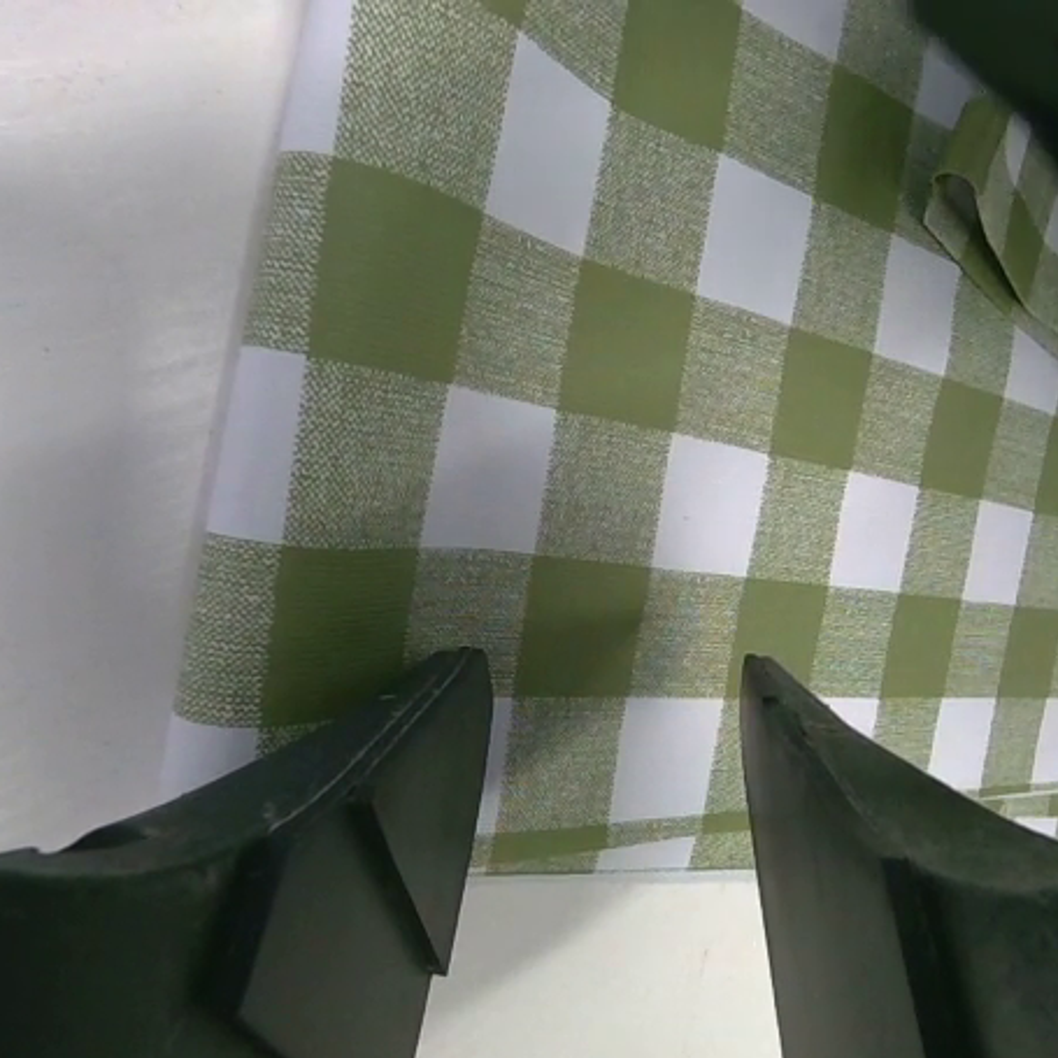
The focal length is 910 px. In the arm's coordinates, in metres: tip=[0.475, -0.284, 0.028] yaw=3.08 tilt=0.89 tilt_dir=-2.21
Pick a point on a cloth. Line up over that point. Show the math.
Cloth: at (628, 394)
Spot straight below the gripper: (570, 657)
Gap right in the picture ~ 0.009 m
Gap up in the picture ~ 0.045 m
Picture right, in the arm's axes = (cos(yaw), sin(yaw)) = (cos(3.08), sin(3.08)) = (-0.998, 0.062)
Picture up, in the arm's axes = (-sin(yaw), cos(yaw)) = (-0.062, -0.998)
Move = gap right * picture right + gap up * picture up = 0.009 * (-0.998, 0.062) + 0.045 * (-0.062, -0.998) = (-0.012, -0.044) m
Target = tip + move = (0.475, -0.284) + (-0.012, -0.044) = (0.463, -0.328) m
Length of the move = sqrt((-0.012)**2 + (-0.044)**2) = 0.046 m
Lined up to begin with (within 0.02 m)? 0.046 >= 0.02, so no
